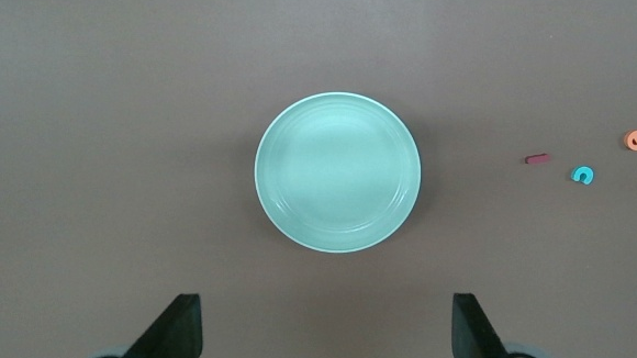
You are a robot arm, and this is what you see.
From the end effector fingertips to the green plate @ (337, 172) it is 363mm.
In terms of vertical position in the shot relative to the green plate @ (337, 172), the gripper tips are further down.
